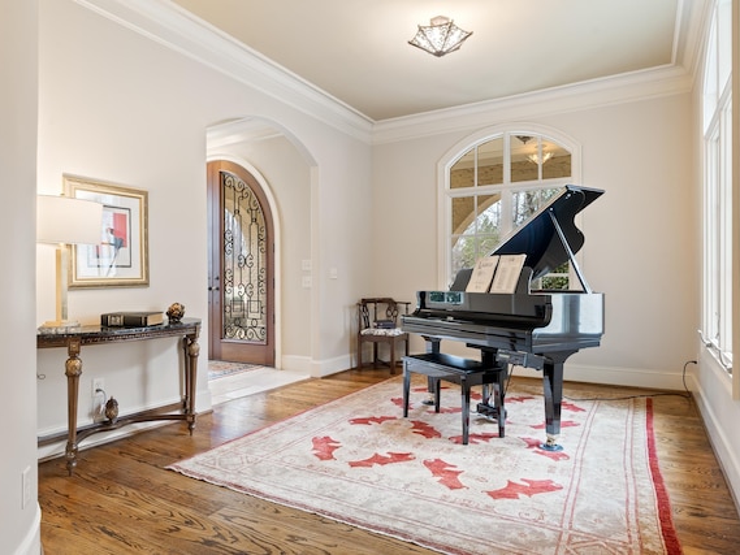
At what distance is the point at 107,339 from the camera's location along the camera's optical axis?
270cm

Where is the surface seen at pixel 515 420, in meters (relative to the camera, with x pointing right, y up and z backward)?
(1.07, -1.05, -3.53)

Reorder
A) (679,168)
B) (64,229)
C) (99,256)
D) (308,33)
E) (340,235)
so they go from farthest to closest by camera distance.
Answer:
(340,235) → (679,168) → (308,33) → (99,256) → (64,229)

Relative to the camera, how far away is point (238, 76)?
4.10 metres

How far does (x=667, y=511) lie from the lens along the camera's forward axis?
84.3 inches

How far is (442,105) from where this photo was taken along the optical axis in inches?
212

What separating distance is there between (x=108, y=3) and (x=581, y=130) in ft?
14.0

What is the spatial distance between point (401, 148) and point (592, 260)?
101 inches

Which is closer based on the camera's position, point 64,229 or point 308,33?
point 64,229

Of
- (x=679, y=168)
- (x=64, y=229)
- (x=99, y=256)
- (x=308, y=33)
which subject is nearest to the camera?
(x=64, y=229)

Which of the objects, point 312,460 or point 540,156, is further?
point 540,156

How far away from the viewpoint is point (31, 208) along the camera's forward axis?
1.73 metres

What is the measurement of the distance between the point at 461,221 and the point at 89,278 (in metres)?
3.88

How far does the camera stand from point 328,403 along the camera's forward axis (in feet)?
13.2

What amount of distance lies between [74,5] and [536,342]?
3.44 meters

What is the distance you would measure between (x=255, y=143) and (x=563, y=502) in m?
5.07

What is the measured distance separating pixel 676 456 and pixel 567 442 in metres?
0.59

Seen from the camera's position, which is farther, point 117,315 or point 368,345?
point 368,345

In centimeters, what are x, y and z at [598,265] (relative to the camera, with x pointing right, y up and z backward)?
(227, 12, -477)

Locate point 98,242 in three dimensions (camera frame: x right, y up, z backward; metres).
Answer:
(-1.56, 0.20, -2.75)

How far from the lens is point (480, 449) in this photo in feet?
9.58

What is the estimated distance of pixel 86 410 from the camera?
299 centimetres

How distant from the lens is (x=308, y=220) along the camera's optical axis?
5.57 metres
